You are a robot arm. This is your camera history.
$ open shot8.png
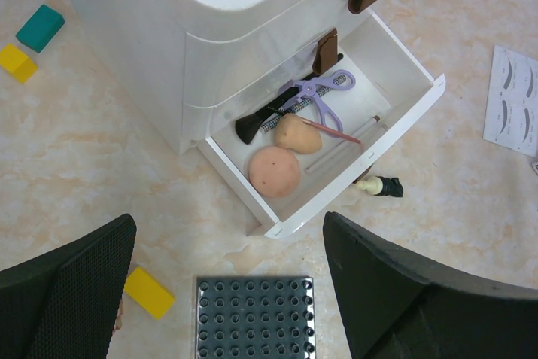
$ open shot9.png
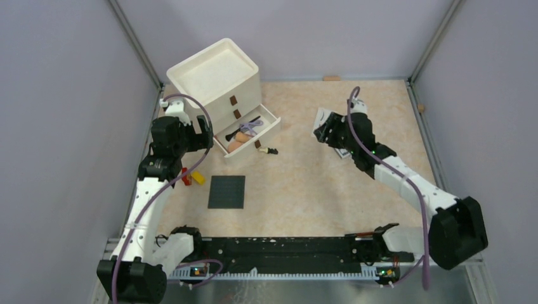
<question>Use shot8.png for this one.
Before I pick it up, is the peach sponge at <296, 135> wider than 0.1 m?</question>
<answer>No.</answer>
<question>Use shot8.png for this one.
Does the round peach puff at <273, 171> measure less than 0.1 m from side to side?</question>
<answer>Yes.</answer>
